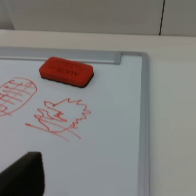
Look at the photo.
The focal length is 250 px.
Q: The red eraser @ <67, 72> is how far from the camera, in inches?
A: 20.0 in
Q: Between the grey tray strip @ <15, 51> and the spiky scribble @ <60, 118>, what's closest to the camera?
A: the spiky scribble
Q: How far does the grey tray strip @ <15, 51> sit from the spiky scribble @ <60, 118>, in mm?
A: 248 mm
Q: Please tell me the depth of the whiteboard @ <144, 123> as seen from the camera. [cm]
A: 44.2 cm
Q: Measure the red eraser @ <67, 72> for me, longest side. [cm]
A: 11.0 cm
